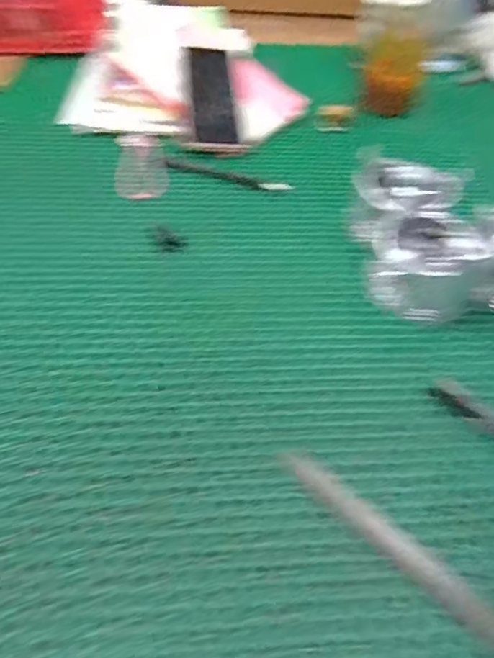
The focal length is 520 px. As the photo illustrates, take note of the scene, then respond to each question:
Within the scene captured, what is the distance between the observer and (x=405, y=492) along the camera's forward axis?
1.150ft

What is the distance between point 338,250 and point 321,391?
16.6 centimetres

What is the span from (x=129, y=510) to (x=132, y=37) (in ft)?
1.963

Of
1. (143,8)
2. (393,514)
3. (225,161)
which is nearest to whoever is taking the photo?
(393,514)

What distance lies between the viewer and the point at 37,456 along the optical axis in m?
0.354

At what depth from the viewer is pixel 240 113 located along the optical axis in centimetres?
61.5

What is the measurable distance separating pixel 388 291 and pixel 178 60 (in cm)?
40.4

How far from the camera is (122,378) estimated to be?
399 mm

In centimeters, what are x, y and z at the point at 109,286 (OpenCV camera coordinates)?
(-12.1, -3.8, 45.9)

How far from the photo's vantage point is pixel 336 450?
0.368 metres

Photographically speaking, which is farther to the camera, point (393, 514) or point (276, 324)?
point (276, 324)

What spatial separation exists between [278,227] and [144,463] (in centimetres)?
27.5

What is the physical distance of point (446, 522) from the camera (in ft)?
1.111

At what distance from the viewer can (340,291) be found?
1.547 ft

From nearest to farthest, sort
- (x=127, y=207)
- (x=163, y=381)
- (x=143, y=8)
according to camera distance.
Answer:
(x=163, y=381) < (x=127, y=207) < (x=143, y=8)

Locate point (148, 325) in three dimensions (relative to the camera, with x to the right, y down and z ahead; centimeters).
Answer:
(-8.2, -0.3, 43.6)

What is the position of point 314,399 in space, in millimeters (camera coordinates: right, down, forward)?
(51, 54, 397)

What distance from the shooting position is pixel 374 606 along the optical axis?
30.3 cm

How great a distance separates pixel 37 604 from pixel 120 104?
52.1cm

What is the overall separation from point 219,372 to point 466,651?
23.6cm

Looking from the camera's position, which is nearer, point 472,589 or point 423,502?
point 472,589

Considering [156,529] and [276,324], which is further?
[276,324]

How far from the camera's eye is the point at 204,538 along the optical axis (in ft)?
1.065
